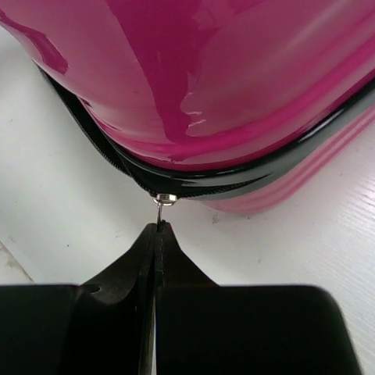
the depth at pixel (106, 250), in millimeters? around 279 mm
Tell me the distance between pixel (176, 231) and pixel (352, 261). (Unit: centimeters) around 13.1 cm
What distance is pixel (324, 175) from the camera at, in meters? around 0.232 m
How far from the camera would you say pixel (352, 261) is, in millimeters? around 212 mm
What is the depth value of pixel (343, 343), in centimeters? around 3.1 cm
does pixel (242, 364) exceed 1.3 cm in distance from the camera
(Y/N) Y
